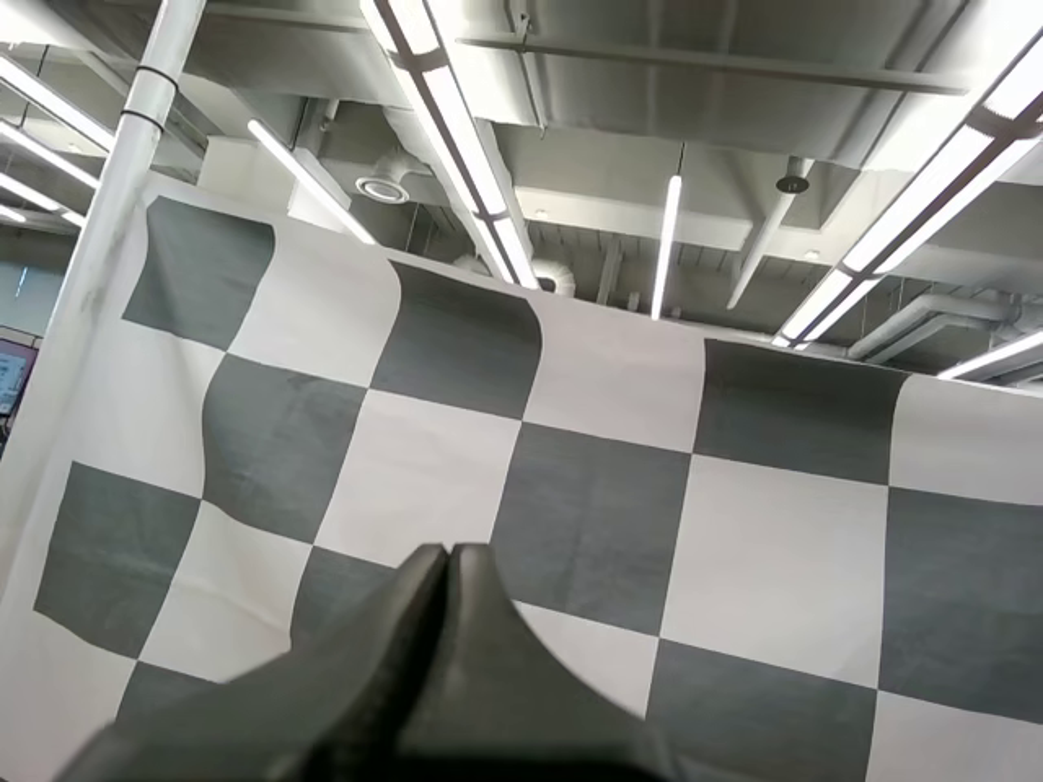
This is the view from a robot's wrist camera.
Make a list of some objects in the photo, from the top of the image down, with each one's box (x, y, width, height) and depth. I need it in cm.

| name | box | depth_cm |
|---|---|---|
| white metal pole | [0, 0, 205, 595] | 65.5 |
| linear ceiling light | [362, 0, 177, 288] | 192.6 |
| linear ceiling light | [774, 34, 269, 313] | 166.6 |
| linear ceiling light | [248, 119, 128, 125] | 333.9 |
| metal air duct | [355, 147, 75, 57] | 371.8 |
| round ceiling vent | [355, 176, 54, 28] | 374.5 |
| checkered banner | [0, 179, 1043, 603] | 49.1 |

